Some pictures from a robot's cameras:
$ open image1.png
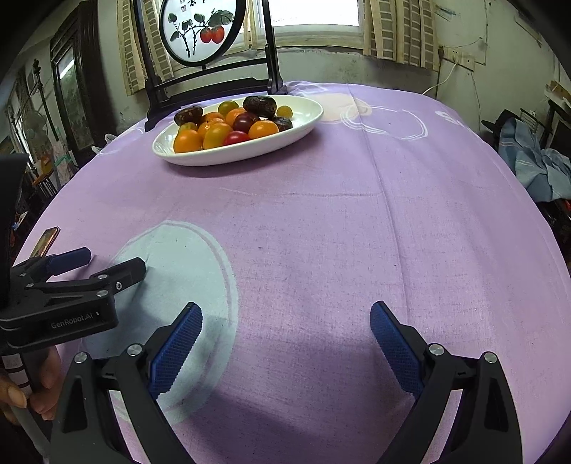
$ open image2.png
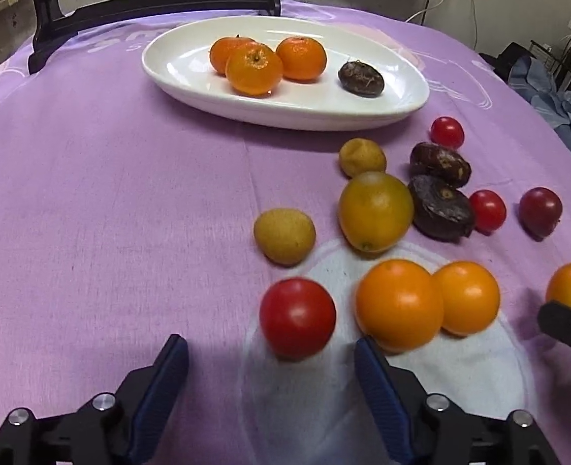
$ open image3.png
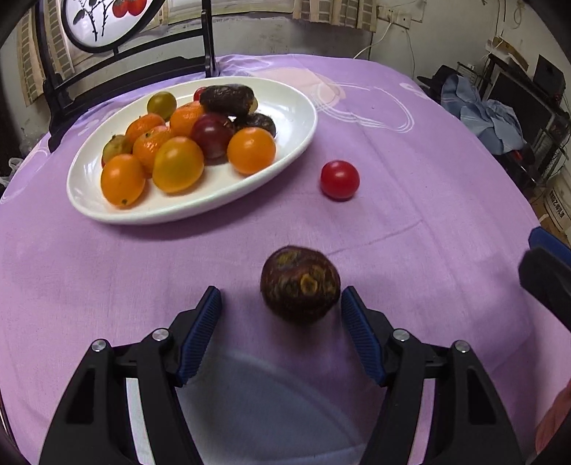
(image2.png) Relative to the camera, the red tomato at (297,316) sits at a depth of 4 in.
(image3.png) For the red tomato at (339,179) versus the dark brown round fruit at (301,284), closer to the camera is the dark brown round fruit.
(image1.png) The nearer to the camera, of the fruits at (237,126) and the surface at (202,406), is the surface at (202,406).
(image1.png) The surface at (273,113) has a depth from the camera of 10 in.
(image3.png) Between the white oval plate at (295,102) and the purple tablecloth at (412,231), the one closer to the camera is the purple tablecloth.
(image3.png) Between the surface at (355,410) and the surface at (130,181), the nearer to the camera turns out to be the surface at (355,410).
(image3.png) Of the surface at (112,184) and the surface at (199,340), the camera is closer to the surface at (199,340).
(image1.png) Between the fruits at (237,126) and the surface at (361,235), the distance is 8 in.
